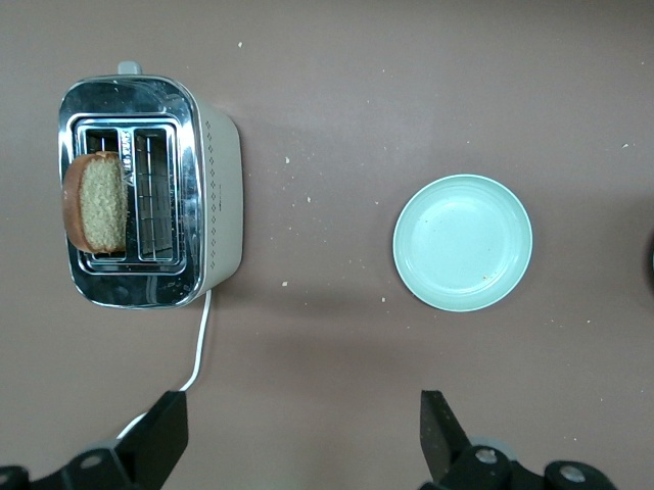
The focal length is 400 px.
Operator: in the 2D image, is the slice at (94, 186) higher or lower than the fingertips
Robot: The slice at (94, 186) is higher in the 2D image.
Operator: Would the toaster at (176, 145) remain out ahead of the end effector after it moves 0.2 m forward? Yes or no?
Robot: Yes
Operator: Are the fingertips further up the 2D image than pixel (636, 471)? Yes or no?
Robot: Yes.
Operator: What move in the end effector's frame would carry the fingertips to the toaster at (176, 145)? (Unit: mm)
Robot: Move the gripper 148 mm left, 147 mm up and 254 mm forward.
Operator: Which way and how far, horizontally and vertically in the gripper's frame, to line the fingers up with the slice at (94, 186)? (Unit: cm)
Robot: To line the gripper up with the slice at (94, 186) in its own frame, it should move 22.4 cm left and 10.5 cm up.
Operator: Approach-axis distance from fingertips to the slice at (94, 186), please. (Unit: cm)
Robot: About 23.5 cm, forward only.
